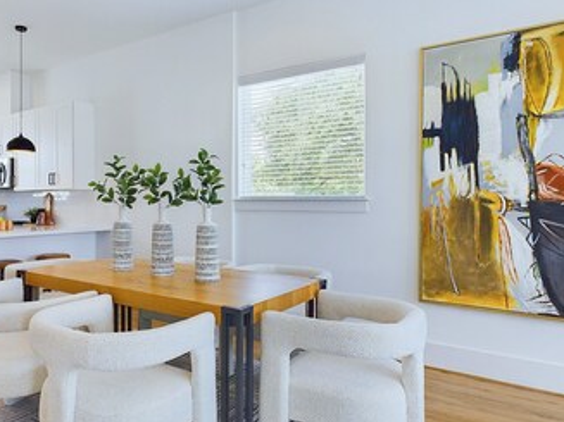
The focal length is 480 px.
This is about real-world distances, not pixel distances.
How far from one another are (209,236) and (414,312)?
41.5 inches

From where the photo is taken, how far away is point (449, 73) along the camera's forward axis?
346 cm

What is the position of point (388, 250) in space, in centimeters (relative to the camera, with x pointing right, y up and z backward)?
(75, -28, -374)

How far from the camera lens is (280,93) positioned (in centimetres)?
415

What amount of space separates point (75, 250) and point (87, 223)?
0.46 meters

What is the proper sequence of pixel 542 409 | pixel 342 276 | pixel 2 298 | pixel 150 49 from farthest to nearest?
pixel 150 49 → pixel 342 276 → pixel 542 409 → pixel 2 298

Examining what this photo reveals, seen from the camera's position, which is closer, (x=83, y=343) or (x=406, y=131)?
(x=83, y=343)

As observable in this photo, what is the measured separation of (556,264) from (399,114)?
4.43 ft

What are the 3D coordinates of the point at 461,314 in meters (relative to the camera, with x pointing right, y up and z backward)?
(1.17, -0.68, -3.55)

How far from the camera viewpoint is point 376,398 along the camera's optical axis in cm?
197

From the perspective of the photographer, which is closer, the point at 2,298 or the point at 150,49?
the point at 2,298

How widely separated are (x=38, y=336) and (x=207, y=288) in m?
0.87

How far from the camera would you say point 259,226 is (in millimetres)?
4294

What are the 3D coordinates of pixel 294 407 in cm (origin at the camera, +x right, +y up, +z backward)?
(3, -79, -204)

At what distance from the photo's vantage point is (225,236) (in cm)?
446

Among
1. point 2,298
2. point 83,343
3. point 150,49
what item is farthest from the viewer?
point 150,49

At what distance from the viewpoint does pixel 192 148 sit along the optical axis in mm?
4594

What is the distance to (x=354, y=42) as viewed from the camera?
12.4 feet

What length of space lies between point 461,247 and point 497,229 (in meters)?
0.24

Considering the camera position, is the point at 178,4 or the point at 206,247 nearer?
the point at 206,247

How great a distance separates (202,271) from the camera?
2.55 metres

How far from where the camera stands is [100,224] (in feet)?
17.4

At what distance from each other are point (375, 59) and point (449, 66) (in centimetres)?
53
